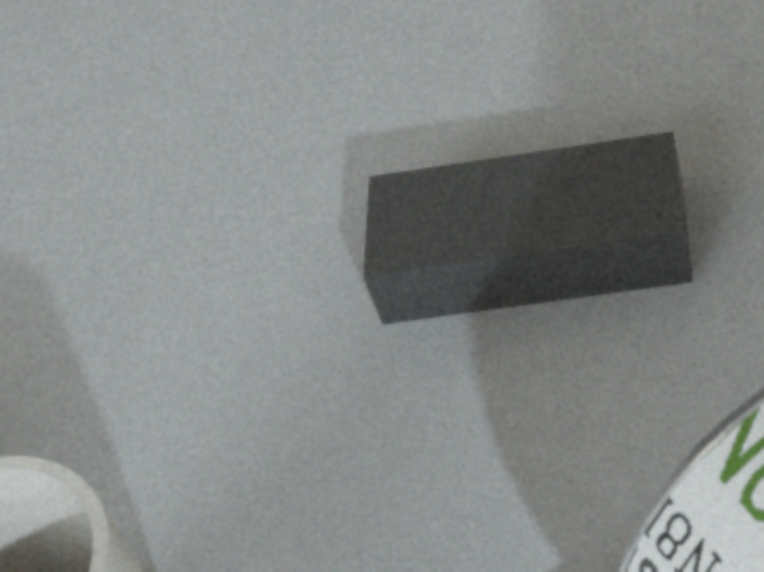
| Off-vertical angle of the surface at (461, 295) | 0° |
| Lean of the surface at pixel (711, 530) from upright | 57° |
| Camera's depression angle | 47° |
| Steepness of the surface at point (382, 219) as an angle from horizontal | 0° |
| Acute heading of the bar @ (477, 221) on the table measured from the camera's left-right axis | 2° |
